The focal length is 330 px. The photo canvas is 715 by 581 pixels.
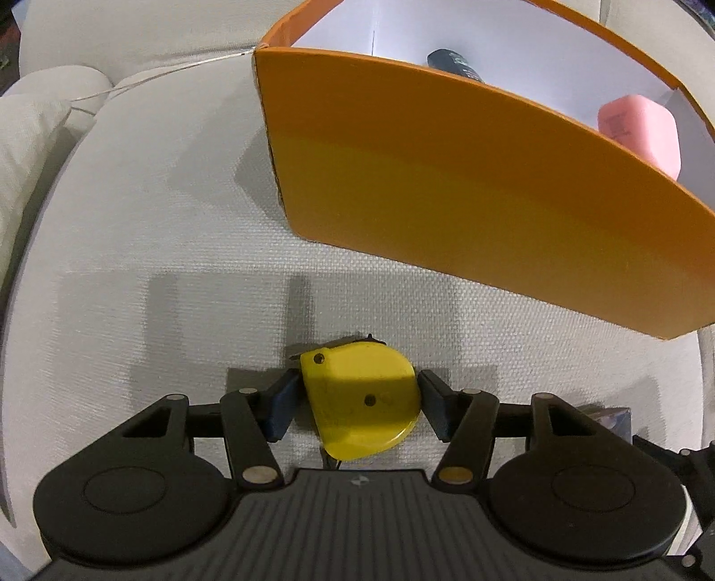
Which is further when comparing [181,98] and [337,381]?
[181,98]

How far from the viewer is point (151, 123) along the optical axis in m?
0.242

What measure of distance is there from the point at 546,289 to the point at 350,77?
149 mm

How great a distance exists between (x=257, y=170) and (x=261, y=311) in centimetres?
10.4

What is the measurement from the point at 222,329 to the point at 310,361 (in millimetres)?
64

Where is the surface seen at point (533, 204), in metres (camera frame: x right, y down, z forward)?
(0.066, -0.035, 0.110)

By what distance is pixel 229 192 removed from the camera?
20.3 centimetres

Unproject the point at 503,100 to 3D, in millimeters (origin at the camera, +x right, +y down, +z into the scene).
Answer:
(41, -56, 76)

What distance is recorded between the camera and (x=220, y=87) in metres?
0.262

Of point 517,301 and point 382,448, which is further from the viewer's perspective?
point 517,301

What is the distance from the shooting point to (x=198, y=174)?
20.9 cm

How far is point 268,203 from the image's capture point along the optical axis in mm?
199

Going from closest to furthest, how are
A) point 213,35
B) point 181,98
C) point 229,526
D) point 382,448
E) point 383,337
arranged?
point 229,526, point 382,448, point 383,337, point 181,98, point 213,35

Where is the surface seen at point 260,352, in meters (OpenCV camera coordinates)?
(-0.051, 0.029, 0.165)

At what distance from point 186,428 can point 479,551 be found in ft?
0.248

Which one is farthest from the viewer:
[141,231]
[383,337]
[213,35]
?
[213,35]

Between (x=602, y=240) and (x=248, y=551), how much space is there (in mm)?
157

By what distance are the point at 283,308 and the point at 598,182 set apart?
0.157 meters

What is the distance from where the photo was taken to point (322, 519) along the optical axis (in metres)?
0.048

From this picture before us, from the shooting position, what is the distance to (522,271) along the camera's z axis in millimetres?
156

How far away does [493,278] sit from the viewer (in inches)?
6.76

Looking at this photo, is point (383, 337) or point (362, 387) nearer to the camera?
point (362, 387)

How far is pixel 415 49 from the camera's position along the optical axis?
23.6 cm
